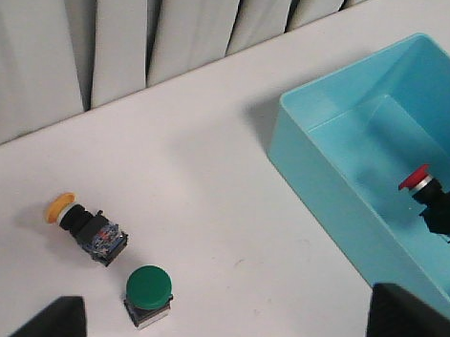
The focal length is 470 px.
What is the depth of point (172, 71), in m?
0.606
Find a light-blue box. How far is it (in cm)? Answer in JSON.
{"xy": [400, 110], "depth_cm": 65.3}
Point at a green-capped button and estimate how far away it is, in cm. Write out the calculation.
Location: (148, 284)
Opposite edges: (126, 287), (171, 287)
Span in pixels = 171 − 126 = 45 px
Physical span ≈ 3.7 cm
Distance = focal length × physical span / span in pixels = 470 × 3.7 / 45 = 38.6 cm
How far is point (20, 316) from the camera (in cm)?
44.4
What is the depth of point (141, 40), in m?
0.510
